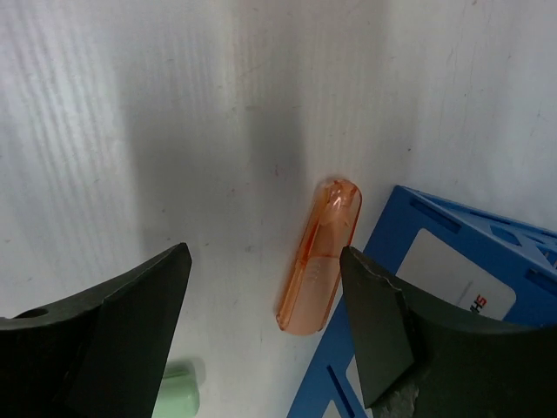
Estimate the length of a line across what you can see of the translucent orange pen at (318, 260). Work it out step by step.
Real size ≈ 8.4 cm
Endpoints: (295, 334), (344, 179)
Size in the image = √((344 − 295)² + (334 − 179)²) = 163 px
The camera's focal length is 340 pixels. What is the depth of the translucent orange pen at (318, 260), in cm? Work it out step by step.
Depth = focal length × real size / size in the image = 340 × 8.4 / 163 = 17.5 cm
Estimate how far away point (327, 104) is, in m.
0.15
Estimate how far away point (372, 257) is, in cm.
17.6
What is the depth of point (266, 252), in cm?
16.8
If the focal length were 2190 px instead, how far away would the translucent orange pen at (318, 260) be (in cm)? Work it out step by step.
Depth = focal length × real size / size in the image = 2190 × 8.4 / 163 = 112.9 cm
